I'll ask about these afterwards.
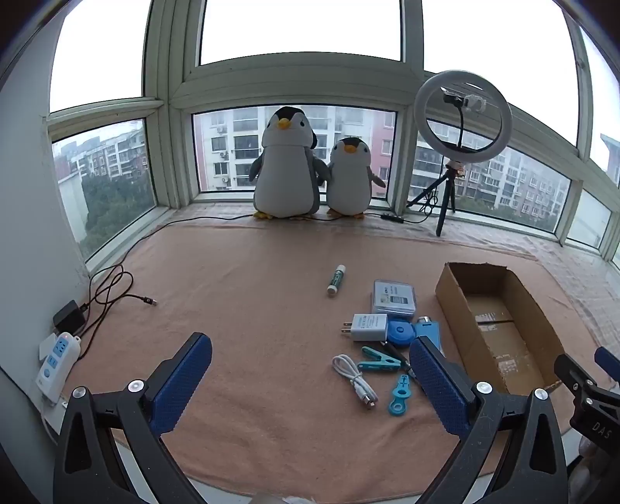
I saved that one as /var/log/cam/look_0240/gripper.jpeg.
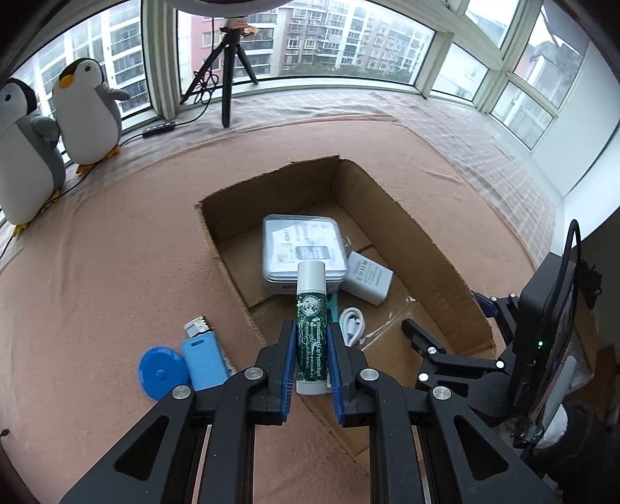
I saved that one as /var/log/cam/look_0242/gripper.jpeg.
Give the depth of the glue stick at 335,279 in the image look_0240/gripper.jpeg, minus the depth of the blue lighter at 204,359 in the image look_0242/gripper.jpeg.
231 mm
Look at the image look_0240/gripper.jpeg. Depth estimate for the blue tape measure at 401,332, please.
308 mm
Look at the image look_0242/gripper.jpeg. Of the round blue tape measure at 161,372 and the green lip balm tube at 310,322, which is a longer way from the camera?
the round blue tape measure
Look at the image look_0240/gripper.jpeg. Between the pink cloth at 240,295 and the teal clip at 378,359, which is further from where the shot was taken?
the pink cloth
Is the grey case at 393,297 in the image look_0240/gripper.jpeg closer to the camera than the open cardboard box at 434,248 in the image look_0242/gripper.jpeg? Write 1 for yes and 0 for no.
0
